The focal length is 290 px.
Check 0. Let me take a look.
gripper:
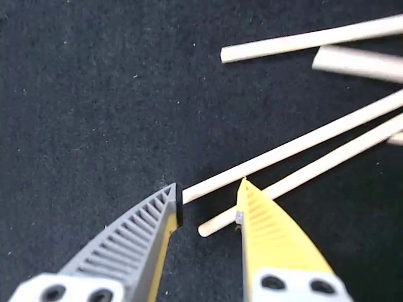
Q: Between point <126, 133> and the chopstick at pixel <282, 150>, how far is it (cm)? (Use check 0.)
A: 7.4 centimetres
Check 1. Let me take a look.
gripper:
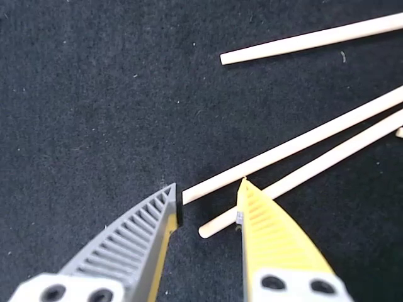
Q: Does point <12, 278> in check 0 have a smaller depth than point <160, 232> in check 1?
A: No
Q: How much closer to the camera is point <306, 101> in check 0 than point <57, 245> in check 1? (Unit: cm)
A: 2.0 centimetres
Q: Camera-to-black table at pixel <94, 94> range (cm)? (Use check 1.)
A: 14.2 centimetres
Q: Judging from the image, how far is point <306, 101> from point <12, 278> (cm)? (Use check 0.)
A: 17.1 centimetres
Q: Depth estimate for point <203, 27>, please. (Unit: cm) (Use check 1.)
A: 13.2 centimetres
